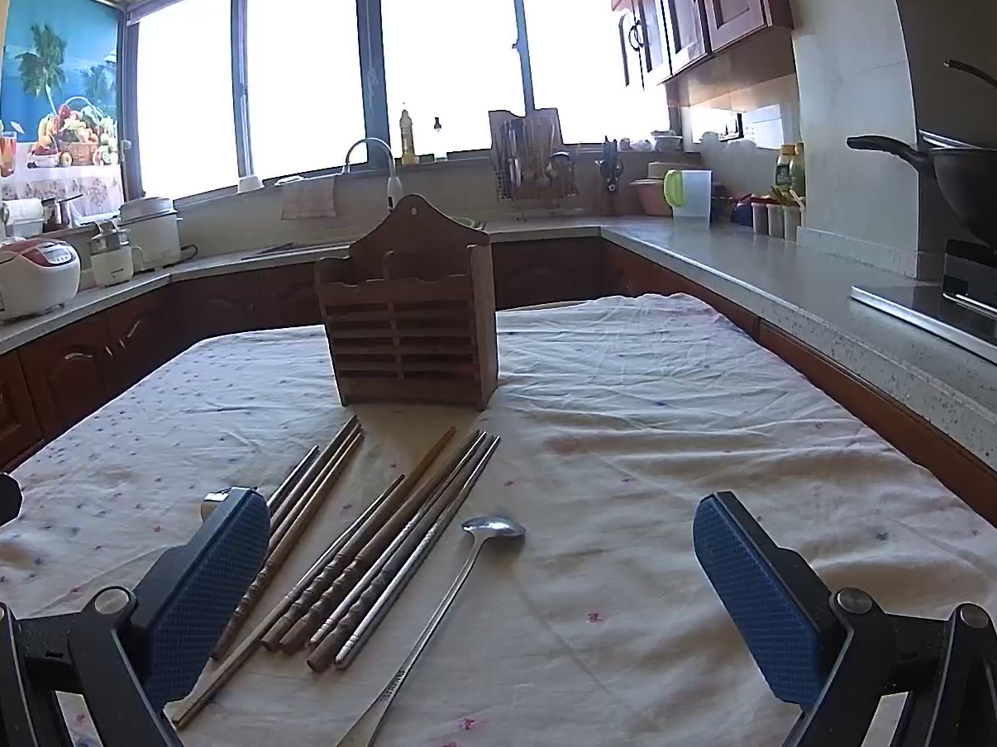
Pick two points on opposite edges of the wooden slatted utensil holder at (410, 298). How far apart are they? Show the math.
Physical span ~ 18.9 cm
Edges: (401, 199), (409, 401)
Span in pixels = sqrt((409 - 401)**2 + (401 - 199)**2) = 202 px
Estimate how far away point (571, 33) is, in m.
1.909
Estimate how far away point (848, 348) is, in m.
0.359
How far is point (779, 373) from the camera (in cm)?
43.0
